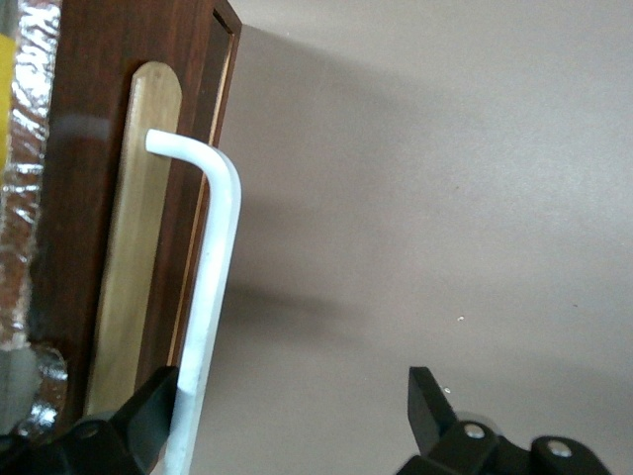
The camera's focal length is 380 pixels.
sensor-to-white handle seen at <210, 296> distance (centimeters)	13
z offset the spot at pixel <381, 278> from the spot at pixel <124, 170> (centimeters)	14
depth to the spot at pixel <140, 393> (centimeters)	13
